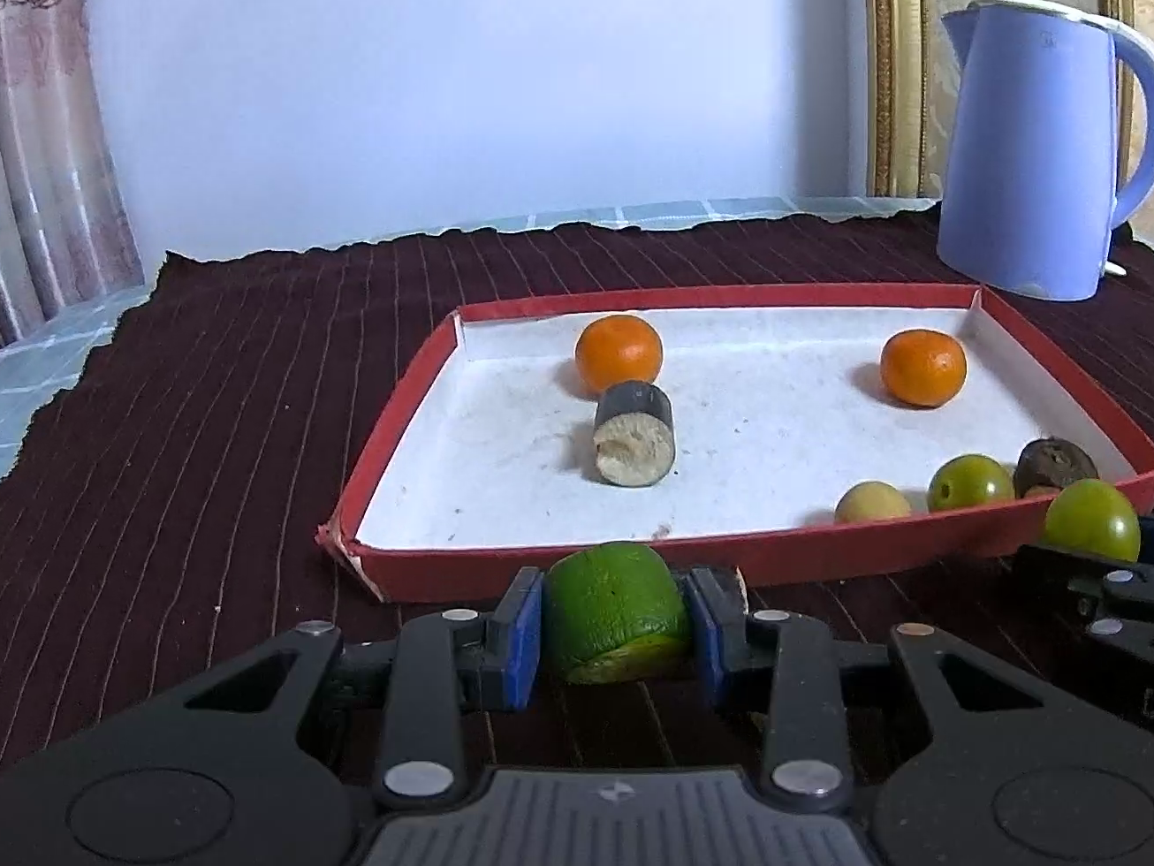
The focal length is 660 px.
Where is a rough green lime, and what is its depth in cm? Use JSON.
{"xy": [617, 611], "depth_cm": 13.0}
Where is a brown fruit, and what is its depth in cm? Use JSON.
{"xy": [1054, 464], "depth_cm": 22.4}
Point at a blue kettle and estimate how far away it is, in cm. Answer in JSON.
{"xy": [1036, 147], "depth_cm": 38.8}
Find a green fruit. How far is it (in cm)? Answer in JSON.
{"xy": [969, 482], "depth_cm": 21.4}
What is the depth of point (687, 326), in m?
0.37
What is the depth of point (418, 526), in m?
0.26
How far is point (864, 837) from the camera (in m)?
0.05
